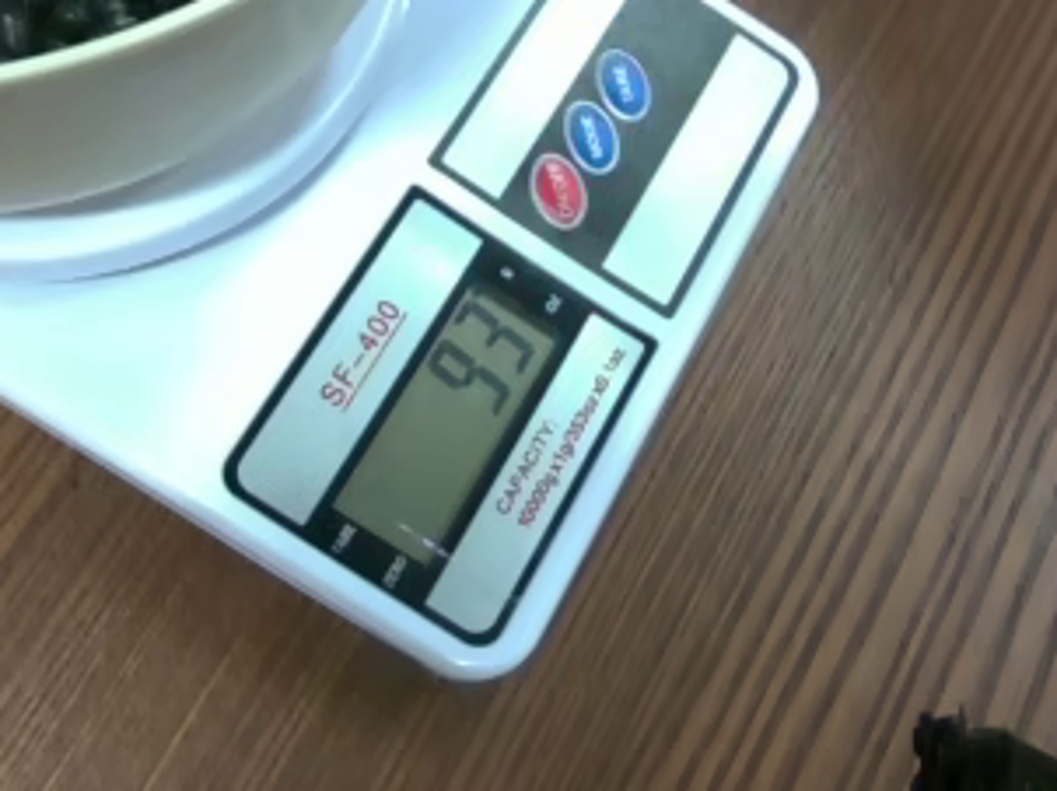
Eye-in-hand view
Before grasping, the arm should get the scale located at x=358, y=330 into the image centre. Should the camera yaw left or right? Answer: Left.
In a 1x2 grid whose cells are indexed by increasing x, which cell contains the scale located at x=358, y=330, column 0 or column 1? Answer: Column 0.
